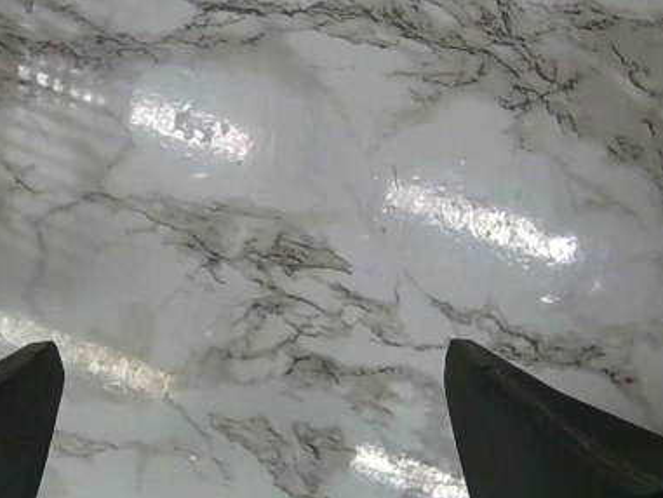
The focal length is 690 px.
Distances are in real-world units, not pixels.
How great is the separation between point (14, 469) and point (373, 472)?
0.776 ft

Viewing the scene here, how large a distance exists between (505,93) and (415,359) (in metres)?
0.132

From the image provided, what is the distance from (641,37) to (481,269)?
12.9 cm

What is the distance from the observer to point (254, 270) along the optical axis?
0.332 m

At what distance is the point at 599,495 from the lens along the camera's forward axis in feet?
0.265

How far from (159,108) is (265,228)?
0.079 m

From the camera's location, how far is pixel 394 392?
33.1 cm

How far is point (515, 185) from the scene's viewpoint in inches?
12.95

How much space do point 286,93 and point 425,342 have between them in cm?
13.7

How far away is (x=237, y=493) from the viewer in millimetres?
333

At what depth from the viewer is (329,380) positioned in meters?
0.332

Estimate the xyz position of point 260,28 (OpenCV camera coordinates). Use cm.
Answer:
(-3.5, -10.6, 33.1)

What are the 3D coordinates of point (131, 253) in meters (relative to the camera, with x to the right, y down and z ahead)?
(-0.100, 0.002, 0.334)

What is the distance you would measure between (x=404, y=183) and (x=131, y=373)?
164 millimetres

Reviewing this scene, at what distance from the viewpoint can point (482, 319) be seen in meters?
0.330

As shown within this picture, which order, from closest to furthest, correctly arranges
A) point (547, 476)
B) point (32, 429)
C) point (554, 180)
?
point (547, 476) < point (32, 429) < point (554, 180)

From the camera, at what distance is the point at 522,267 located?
0.329 metres

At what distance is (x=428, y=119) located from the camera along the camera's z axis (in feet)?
1.082

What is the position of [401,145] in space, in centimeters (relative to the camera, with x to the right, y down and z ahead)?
(3.2, -4.9, 33.0)

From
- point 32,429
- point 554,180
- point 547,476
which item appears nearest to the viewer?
point 547,476

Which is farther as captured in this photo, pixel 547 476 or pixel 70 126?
pixel 70 126

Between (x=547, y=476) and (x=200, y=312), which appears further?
(x=200, y=312)

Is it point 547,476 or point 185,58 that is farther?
point 185,58
